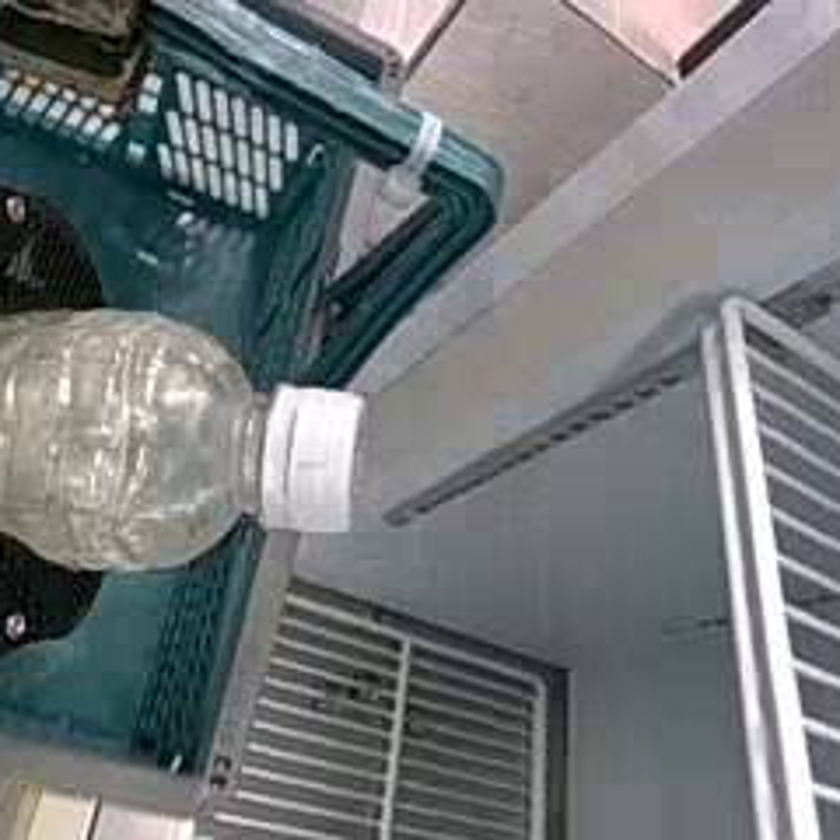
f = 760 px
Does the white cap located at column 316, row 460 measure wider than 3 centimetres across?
no
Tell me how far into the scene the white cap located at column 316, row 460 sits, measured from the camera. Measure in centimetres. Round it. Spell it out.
fourteen centimetres
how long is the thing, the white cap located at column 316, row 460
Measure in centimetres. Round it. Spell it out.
three centimetres
